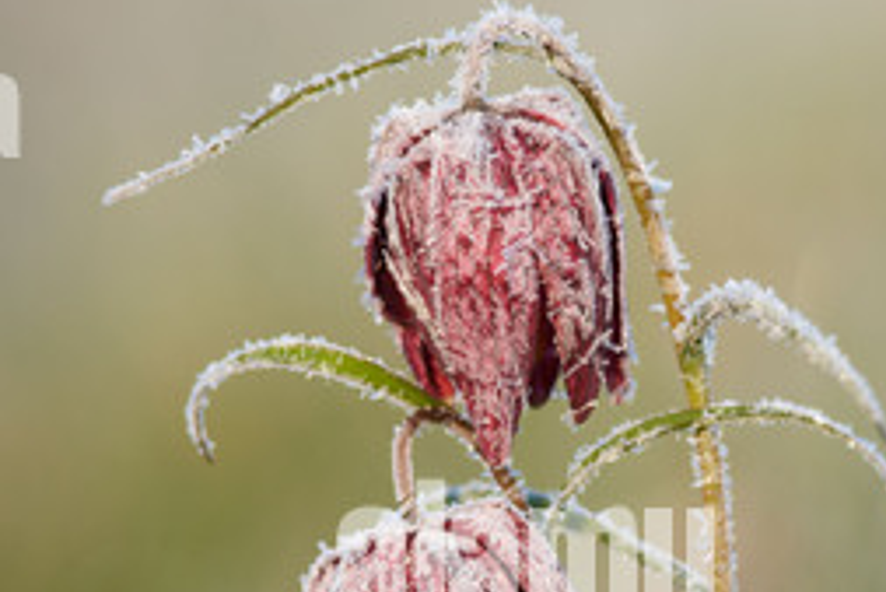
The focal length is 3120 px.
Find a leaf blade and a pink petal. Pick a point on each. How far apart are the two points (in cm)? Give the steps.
Leaf blade: pixel (313, 369), depth ≈ 35.5 cm
Pink petal: pixel (481, 278), depth ≈ 34.3 cm
Difference in the image plane ≈ 2.1 cm
Depth difference = 35.5 − 34.3 = 1.2 cm
Straight-line distance = √(difference in the image plane² + depth difference²) = √(2.1² + 1.2²) = 2.4 cm
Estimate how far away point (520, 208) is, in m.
0.34
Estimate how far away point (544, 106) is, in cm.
34.9
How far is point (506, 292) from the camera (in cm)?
34.2
